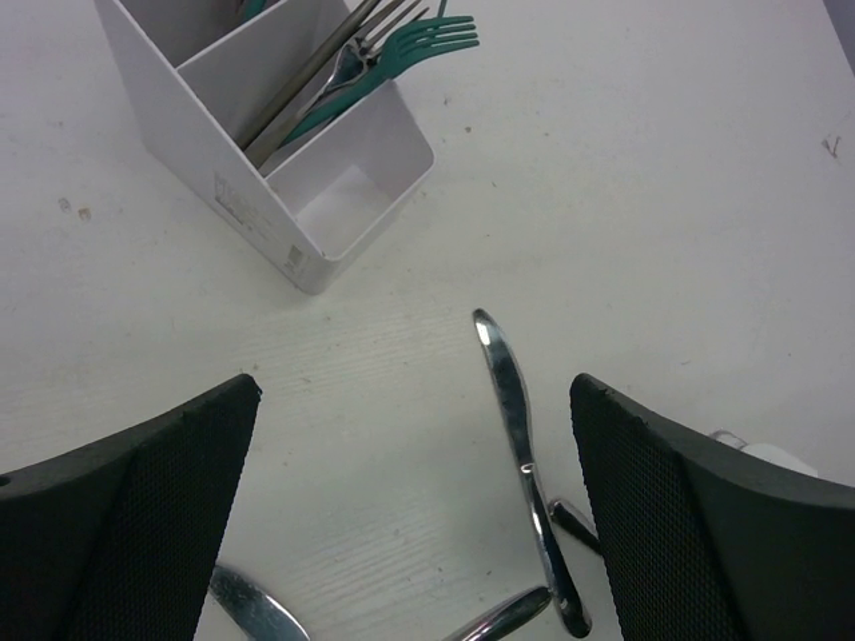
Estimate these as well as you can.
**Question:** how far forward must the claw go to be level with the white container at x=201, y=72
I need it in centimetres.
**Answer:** 15.2 cm

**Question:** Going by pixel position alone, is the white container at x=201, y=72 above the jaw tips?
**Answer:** yes

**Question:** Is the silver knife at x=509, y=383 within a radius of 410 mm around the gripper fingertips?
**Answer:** yes

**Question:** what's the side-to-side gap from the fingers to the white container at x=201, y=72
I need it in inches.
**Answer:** 3.7 in to the left

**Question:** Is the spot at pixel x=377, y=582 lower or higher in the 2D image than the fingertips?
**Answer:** lower

